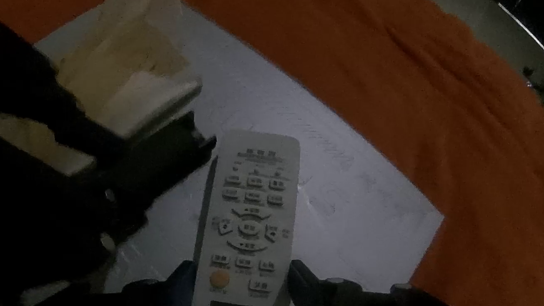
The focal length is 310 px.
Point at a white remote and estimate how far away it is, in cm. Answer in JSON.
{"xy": [241, 298], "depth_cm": 13.1}
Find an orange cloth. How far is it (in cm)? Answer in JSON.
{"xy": [399, 66], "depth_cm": 27.0}
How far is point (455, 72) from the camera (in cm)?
28.0
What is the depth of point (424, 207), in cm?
19.7
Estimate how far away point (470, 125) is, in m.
0.250
